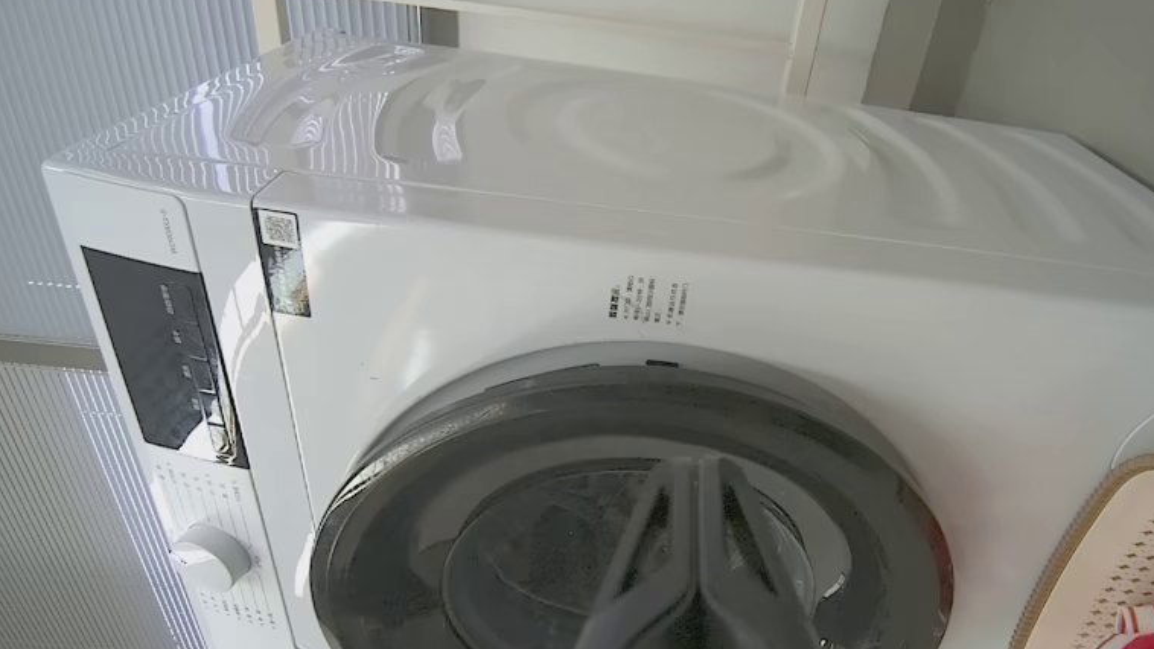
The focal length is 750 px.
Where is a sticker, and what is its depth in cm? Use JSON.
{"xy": [644, 300], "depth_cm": 46.6}
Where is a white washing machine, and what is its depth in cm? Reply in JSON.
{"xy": [474, 278], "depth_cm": 45.8}
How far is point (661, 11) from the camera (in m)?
1.282
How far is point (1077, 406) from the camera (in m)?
0.509
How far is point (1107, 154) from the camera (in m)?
0.804
